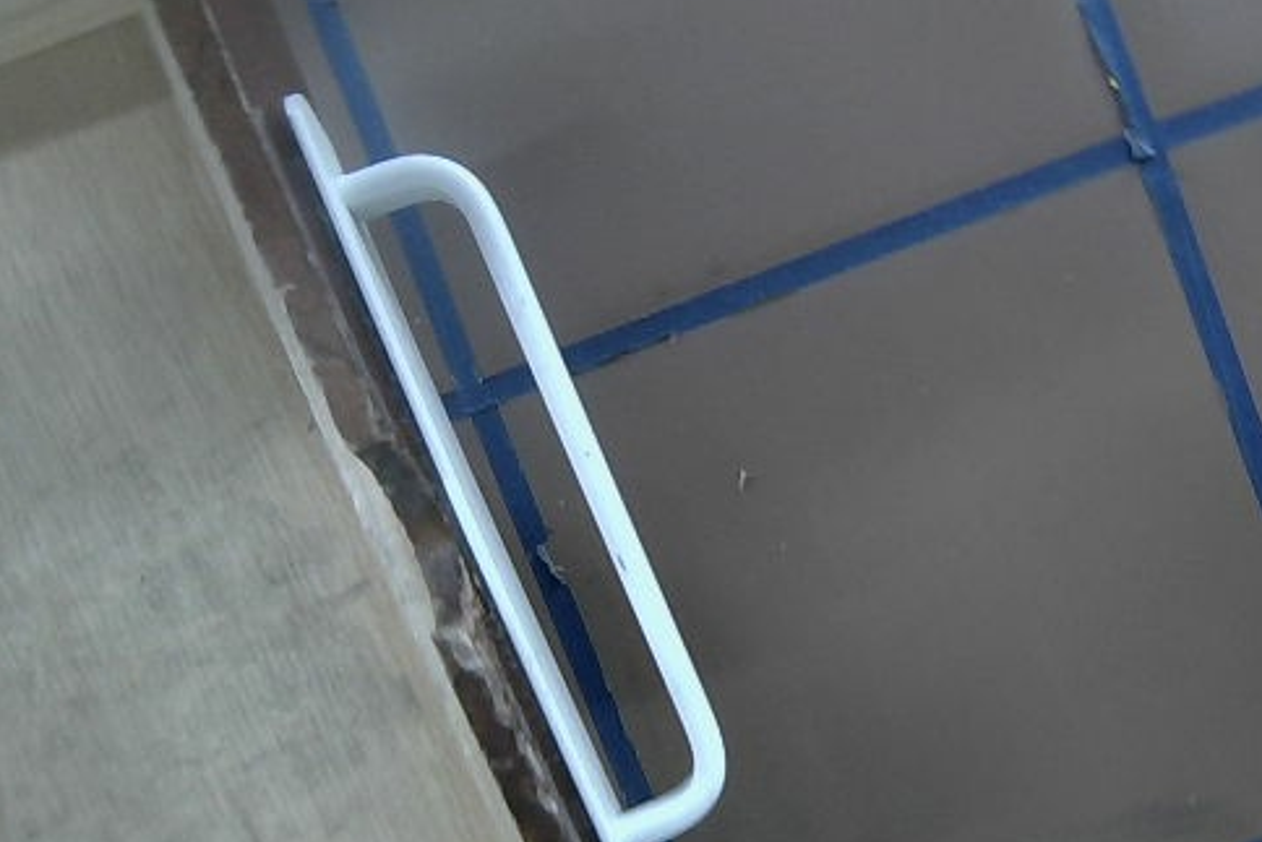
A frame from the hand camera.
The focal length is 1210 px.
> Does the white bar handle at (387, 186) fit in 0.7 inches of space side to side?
No.
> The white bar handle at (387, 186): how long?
6.3 inches.
